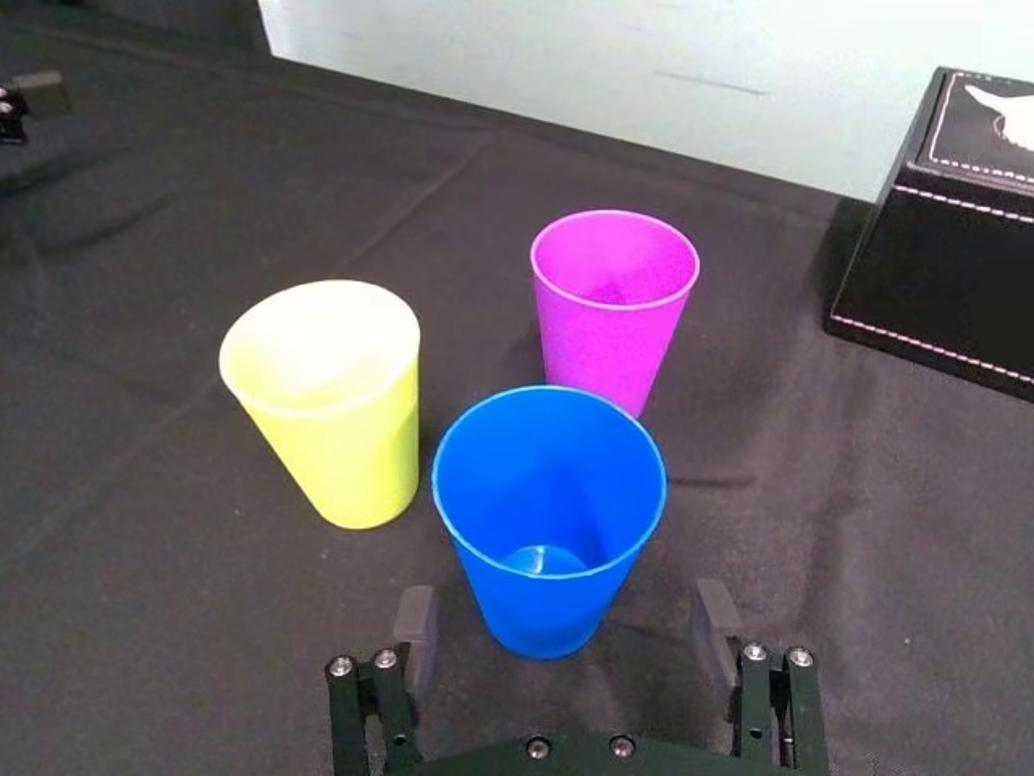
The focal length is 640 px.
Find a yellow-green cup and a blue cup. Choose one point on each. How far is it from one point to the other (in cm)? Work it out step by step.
Yellow-green cup: pixel (320, 359), depth: about 24.0 cm
Blue cup: pixel (546, 477), depth: about 22.1 cm
Gap across the image: about 9.5 cm
Depth gap = 24.0 - 22.1 = 1.9 cm
Distance = sqrt(gap across the image^2 + depth gap^2) = sqrt(9.5^2 + 1.9^2) = 9.7 cm
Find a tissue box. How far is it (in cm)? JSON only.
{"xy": [934, 291], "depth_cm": 29.2}
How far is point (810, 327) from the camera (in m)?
0.34
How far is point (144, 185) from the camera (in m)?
0.43
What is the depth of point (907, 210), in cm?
27.6
